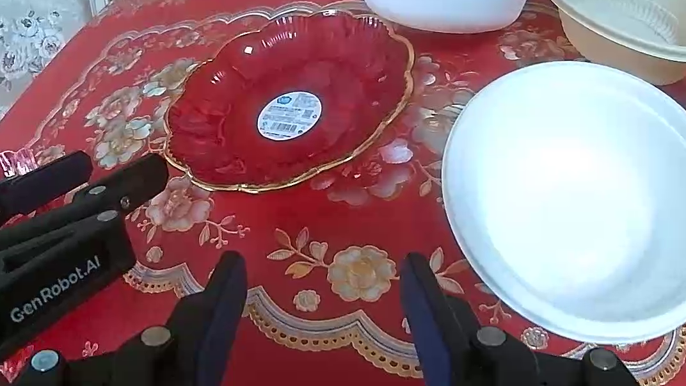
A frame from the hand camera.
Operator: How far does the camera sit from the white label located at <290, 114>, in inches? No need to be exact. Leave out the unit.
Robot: 10
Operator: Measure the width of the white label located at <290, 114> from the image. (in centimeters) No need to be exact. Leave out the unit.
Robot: 4
